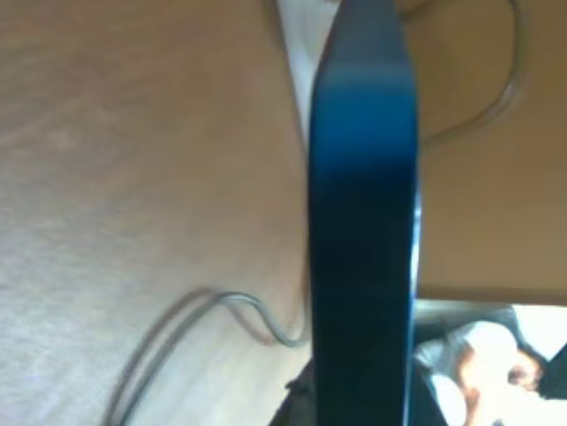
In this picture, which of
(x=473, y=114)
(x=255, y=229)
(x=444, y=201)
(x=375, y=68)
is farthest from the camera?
(x=444, y=201)

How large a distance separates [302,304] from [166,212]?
21.5 centimetres

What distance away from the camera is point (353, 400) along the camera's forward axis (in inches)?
2.45

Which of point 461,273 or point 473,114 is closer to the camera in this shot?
point 473,114

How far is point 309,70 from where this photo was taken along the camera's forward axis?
1.530 ft

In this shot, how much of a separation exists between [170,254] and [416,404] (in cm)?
25.1

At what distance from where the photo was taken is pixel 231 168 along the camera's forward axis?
375 millimetres

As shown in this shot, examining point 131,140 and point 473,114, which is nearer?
point 131,140

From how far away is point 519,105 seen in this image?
798 mm

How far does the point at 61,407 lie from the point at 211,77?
20.0 cm

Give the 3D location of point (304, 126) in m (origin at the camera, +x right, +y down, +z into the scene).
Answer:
(0.020, -0.076, 0.500)

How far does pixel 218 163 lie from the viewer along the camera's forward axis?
36.1 centimetres

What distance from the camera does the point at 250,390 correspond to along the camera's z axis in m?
0.397

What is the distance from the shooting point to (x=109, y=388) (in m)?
0.268

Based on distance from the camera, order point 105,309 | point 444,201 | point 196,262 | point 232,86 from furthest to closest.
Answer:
point 444,201 > point 232,86 > point 196,262 > point 105,309

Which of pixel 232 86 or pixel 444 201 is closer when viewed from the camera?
pixel 232 86

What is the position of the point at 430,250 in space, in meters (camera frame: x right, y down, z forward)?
(0.262, 0.067, 0.988)

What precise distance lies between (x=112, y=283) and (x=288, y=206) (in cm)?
21.4

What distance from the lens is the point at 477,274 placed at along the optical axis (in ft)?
3.187

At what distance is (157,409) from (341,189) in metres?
0.272

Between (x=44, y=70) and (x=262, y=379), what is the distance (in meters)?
0.262

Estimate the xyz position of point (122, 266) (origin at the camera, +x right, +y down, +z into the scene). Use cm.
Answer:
(-7.2, 2.4, 27.7)

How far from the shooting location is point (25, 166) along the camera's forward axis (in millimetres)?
227
